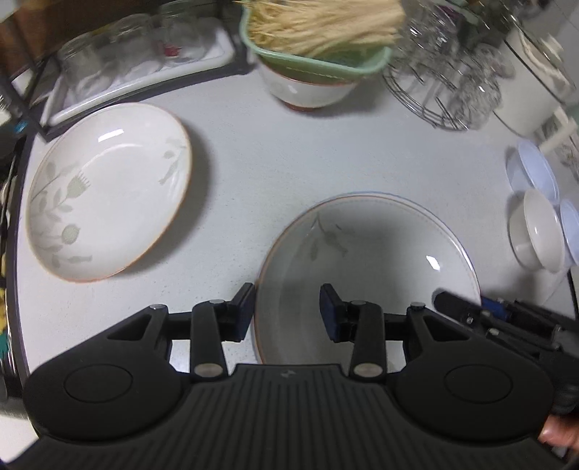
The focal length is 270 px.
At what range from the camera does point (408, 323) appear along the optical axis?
3.62 inches

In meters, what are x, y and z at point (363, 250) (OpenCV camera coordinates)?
(0.059, 0.018, 0.212)

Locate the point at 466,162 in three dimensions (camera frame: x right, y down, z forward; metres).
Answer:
(0.244, -0.090, 0.309)

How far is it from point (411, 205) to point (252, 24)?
21.4cm

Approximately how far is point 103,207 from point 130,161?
56 millimetres

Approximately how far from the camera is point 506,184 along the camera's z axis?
312 mm

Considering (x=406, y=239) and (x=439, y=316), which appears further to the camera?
(x=406, y=239)

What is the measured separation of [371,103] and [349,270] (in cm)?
23.3

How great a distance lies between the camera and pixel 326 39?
203 millimetres

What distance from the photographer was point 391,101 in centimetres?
32.7

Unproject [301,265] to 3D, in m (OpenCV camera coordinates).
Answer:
(0.008, 0.026, 0.184)

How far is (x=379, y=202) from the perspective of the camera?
19.5 centimetres

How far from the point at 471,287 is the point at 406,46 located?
0.330 m

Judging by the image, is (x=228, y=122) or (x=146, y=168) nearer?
(x=146, y=168)

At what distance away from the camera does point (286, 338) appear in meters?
0.162

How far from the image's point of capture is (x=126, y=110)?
0.734ft

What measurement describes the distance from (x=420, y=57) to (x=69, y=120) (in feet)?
1.640

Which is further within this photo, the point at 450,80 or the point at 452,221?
the point at 450,80

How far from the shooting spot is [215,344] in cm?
7.2

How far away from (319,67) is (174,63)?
0.691 feet

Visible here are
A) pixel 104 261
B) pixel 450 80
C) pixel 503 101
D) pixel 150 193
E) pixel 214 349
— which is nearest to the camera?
pixel 214 349

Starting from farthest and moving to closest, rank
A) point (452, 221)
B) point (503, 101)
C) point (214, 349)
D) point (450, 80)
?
point (503, 101)
point (450, 80)
point (452, 221)
point (214, 349)

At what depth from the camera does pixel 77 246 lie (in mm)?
198
